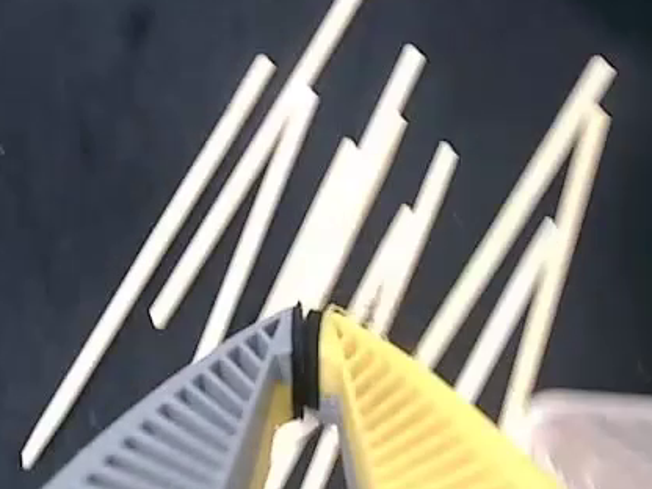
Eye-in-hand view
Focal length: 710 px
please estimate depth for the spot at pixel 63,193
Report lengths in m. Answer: 0.31 metres from the camera.
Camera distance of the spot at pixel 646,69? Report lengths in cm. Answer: Around 30 centimetres.
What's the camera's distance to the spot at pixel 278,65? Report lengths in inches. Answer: Roughly 12 inches.
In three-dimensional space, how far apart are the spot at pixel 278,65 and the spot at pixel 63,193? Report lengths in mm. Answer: The distance is about 107 millimetres.
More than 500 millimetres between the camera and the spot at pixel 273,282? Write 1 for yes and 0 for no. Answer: 0
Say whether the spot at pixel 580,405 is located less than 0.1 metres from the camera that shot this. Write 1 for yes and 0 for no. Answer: 0
